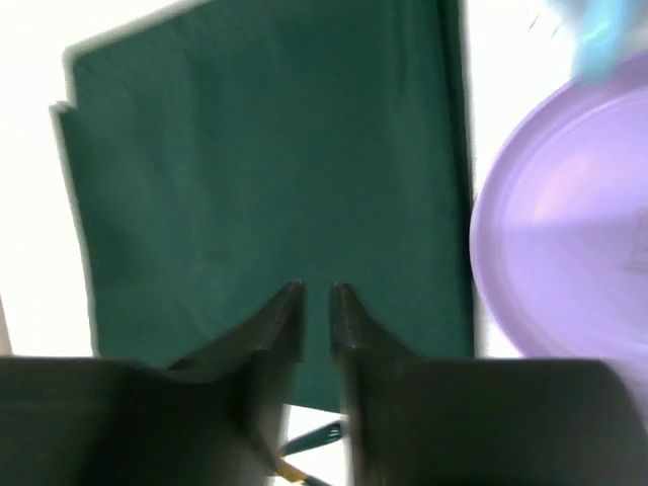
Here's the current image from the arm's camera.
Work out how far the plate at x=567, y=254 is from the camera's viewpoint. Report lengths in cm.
23.9
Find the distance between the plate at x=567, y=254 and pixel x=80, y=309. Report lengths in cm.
57.6
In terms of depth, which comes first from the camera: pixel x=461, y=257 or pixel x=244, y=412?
pixel x=244, y=412
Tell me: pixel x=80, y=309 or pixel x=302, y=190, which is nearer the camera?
pixel x=302, y=190
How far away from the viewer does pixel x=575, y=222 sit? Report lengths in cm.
23.4
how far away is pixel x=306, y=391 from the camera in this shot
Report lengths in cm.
35.2
